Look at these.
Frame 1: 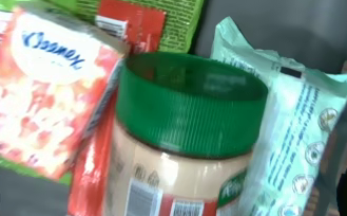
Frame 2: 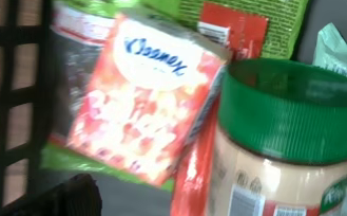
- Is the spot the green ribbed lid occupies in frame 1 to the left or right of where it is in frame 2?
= left
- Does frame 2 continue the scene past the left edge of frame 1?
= yes
